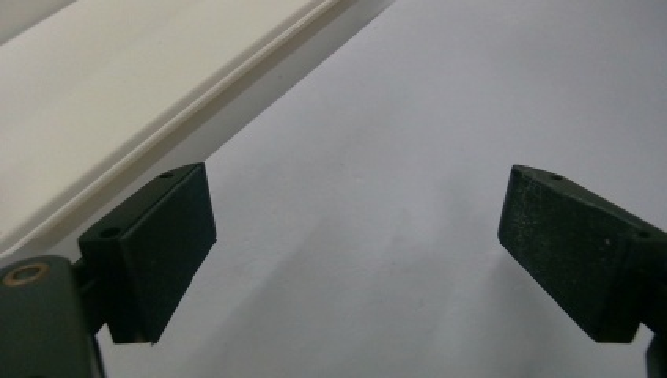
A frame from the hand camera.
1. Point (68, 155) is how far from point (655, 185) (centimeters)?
25.4 cm
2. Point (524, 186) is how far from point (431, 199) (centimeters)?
4.7 cm
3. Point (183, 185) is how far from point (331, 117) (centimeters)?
9.1 cm
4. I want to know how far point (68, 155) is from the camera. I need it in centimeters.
16.8 cm
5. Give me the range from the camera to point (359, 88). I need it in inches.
6.6 in
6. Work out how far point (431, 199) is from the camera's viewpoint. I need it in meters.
0.132 m
